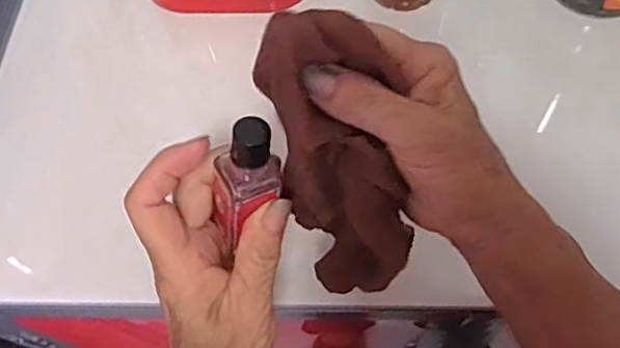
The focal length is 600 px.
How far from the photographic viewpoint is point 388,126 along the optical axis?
25.3 cm

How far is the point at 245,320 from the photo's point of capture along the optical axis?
0.28m

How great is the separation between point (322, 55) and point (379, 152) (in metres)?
0.05

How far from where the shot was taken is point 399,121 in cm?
25.1

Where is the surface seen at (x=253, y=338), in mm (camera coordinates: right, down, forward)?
(-25, 75, 287)

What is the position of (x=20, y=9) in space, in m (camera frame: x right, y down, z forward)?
(-0.243, -0.139, 0.515)

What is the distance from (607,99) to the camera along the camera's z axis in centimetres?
53.4

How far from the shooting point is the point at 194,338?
0.28 meters

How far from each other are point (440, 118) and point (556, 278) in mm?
101

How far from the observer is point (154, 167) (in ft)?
0.92

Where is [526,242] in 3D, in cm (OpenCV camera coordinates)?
(10.1, 3.1, 27.7)

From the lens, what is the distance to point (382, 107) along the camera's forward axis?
253mm

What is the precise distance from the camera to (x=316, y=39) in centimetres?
25.2

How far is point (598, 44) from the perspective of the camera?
1.674 ft

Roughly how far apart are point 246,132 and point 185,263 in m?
0.07
